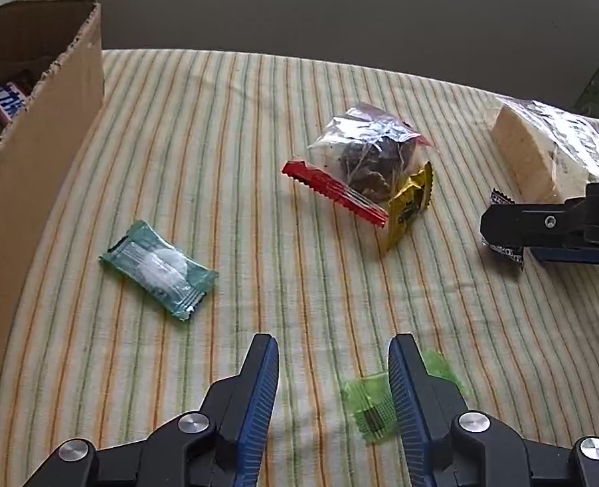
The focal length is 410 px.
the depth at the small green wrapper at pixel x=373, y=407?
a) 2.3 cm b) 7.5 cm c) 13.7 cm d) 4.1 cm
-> c)
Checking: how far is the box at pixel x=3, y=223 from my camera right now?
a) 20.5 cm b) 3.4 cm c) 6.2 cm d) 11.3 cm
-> d)
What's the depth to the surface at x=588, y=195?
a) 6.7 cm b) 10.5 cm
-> b)
